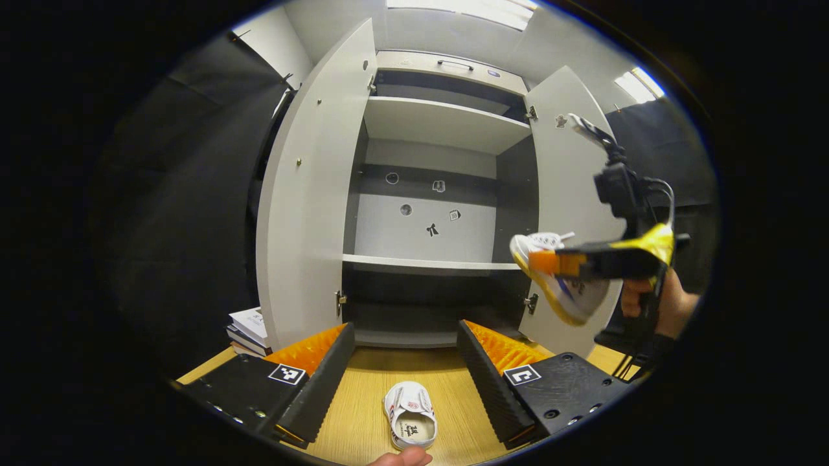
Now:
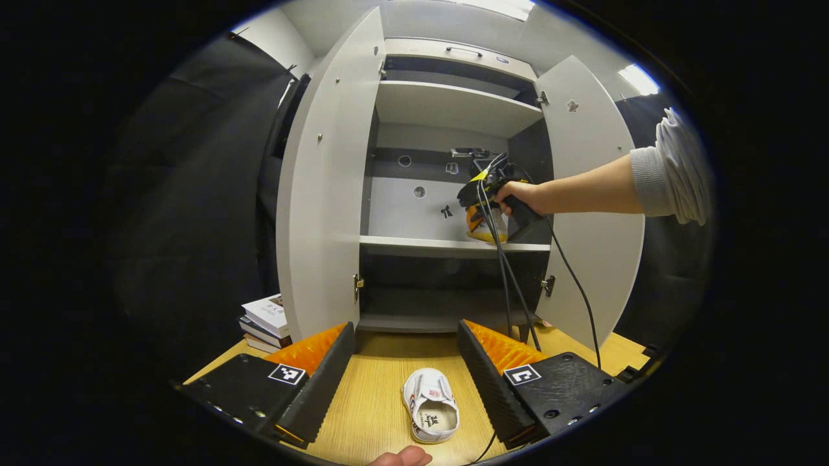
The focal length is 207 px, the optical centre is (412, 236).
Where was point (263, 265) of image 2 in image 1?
[251, 276]
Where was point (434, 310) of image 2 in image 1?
[415, 326]
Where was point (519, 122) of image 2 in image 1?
[507, 138]
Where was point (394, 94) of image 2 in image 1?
[382, 110]
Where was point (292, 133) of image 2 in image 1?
[272, 157]
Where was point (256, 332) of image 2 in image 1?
[243, 340]
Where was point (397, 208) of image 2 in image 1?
[384, 226]
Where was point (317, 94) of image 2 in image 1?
[297, 115]
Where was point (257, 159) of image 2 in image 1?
[249, 169]
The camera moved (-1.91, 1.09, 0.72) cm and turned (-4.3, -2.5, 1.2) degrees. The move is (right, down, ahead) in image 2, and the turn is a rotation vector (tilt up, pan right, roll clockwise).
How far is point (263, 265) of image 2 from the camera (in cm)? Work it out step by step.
Same point in image 1: (251, 276)
Lens distortion: too large to triangulate
Estimated depth ≈ 73.8 cm
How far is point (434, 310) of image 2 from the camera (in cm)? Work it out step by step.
Same point in image 1: (415, 326)
Lens distortion: too large to triangulate
Estimated depth ≈ 47.4 cm
